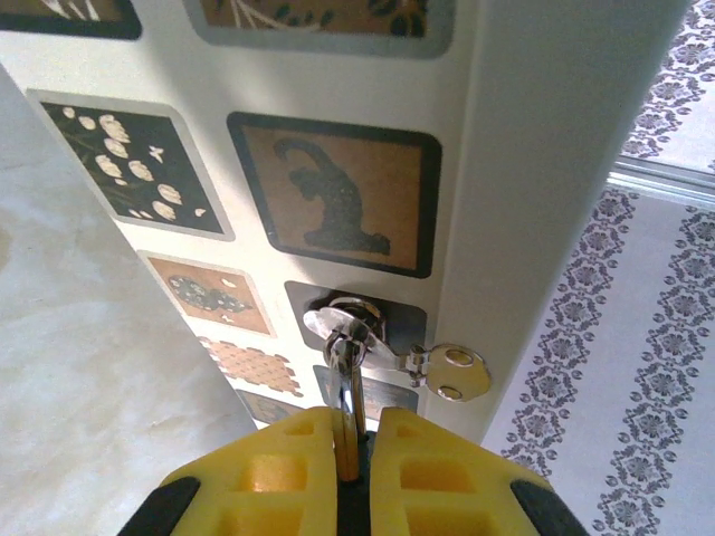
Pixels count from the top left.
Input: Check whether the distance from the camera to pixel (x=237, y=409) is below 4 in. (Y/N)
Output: N
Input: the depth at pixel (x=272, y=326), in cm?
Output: The z-distance from the camera to pixel (x=272, y=326) is 10.1 cm.
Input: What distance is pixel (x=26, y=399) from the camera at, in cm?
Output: The estimated depth of pixel (x=26, y=399) from the camera is 11.6 cm.
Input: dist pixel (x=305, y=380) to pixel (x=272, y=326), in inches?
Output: Measured in 3D, the distance from pixel (x=305, y=380) to pixel (x=272, y=326) is 0.9 in.
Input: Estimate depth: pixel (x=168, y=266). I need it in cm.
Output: Looking through the camera, pixel (x=168, y=266) is about 9.8 cm away.
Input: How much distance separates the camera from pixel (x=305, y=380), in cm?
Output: In camera coordinates, pixel (x=305, y=380) has a depth of 11.7 cm.
